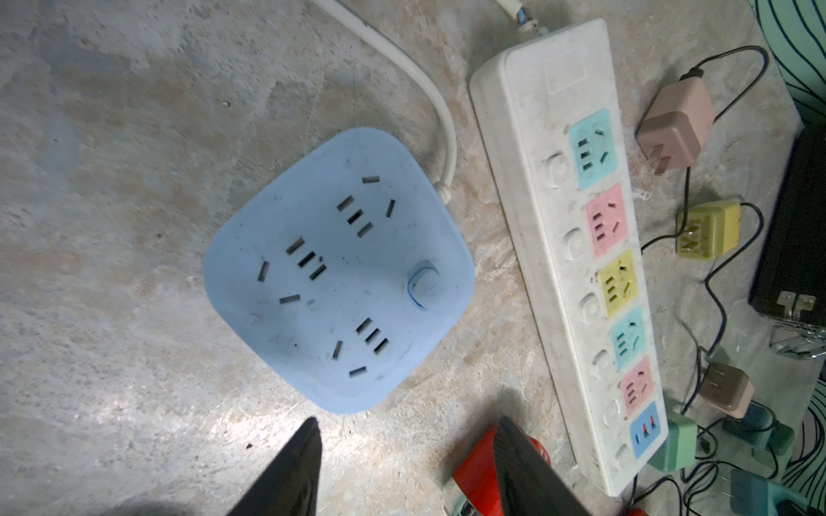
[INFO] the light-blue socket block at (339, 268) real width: 0.10 meters
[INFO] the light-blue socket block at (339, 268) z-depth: 0.12 meters
